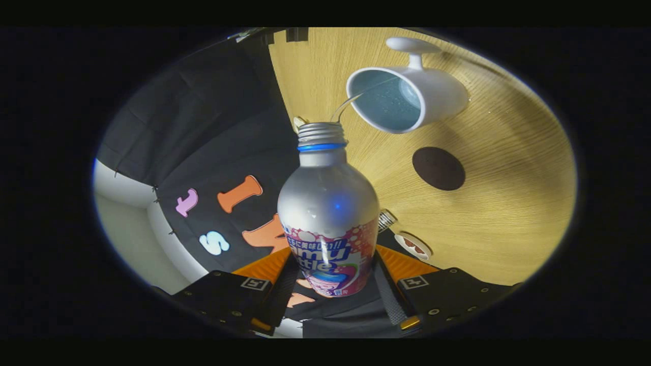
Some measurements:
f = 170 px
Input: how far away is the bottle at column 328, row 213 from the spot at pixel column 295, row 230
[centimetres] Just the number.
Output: 2.4
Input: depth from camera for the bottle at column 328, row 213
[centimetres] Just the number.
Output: 8.0
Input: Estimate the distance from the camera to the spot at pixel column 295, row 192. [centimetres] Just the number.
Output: 8.7
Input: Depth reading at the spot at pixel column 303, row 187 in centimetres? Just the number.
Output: 8.6
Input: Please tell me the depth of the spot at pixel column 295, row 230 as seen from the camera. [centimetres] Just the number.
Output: 8.6
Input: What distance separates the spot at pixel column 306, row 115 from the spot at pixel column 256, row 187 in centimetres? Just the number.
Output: 53.0
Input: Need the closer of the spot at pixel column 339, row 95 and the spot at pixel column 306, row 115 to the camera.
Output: spot at pixel column 339, row 95
